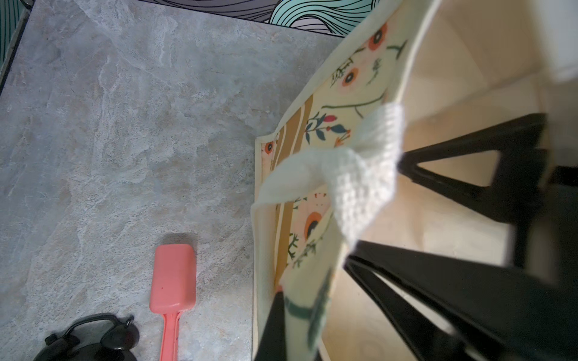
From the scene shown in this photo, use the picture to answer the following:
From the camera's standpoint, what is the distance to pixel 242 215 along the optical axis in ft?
1.052

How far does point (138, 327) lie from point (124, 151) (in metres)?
0.230

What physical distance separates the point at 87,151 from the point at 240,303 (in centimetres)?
30.5

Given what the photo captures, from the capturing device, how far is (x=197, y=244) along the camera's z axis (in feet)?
0.969

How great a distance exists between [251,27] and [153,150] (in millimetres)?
323

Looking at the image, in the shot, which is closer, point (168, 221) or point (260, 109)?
point (168, 221)

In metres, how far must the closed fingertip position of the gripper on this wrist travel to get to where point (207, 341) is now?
0.243

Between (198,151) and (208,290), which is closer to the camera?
(208,290)

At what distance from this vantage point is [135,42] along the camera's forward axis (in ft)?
1.199

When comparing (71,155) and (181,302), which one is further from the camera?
(71,155)

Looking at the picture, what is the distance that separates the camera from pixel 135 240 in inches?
11.00

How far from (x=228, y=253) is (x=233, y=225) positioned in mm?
38

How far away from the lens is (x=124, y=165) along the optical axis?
0.995ft

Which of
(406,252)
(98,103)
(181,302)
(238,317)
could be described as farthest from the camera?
(98,103)

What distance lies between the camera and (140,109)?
0.333 meters

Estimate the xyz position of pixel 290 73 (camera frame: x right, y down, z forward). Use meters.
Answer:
(0.013, -0.220, 0.426)

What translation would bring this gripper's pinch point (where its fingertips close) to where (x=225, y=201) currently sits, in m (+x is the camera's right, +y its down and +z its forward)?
(-0.092, -0.027, 0.227)

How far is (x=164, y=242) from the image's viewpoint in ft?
0.939

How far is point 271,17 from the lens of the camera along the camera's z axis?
467 millimetres

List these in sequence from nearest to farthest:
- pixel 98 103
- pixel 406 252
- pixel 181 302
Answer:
1. pixel 406 252
2. pixel 181 302
3. pixel 98 103

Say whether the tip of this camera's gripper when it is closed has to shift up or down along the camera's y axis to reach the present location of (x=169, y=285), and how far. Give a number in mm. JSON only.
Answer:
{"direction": "down", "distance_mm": 64}

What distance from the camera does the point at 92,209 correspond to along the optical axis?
27.8 centimetres

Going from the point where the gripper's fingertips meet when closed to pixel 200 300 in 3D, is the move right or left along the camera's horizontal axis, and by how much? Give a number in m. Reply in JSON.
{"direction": "left", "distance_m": 0.114}

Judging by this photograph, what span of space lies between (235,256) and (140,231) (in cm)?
13.6

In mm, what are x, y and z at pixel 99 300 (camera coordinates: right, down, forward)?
(-232, 134, 253)

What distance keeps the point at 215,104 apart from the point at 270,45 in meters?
0.187

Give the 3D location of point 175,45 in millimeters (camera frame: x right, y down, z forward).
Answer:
(-207, -248, 382)
